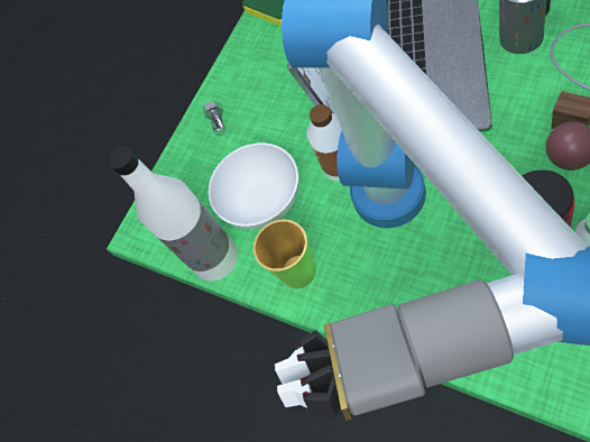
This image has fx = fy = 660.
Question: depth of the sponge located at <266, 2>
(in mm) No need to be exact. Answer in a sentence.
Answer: Measured from the camera, the sponge located at <266, 2> is 1206mm away.

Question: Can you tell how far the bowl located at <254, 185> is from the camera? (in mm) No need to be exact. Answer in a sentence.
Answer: Measured from the camera, the bowl located at <254, 185> is 1061mm away.

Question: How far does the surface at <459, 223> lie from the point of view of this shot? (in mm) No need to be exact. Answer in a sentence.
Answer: Judging by eye, the surface at <459, 223> is 945mm from the camera.

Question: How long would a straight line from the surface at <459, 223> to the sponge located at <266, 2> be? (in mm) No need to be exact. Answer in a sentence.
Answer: The segment joining the surface at <459, 223> and the sponge located at <266, 2> has a length of 559mm.

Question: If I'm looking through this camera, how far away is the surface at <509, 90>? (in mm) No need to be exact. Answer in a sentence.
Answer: The distance from the camera to the surface at <509, 90> comes out to 1019mm.

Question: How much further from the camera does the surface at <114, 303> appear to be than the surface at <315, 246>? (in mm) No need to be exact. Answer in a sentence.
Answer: Relative to the surface at <315, 246>, the surface at <114, 303> is further back by 833mm.

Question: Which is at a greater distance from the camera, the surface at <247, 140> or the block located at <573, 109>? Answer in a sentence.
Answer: In terms of distance to the camera, between the surface at <247, 140> and the block located at <573, 109> the larger belongs to the surface at <247, 140>.

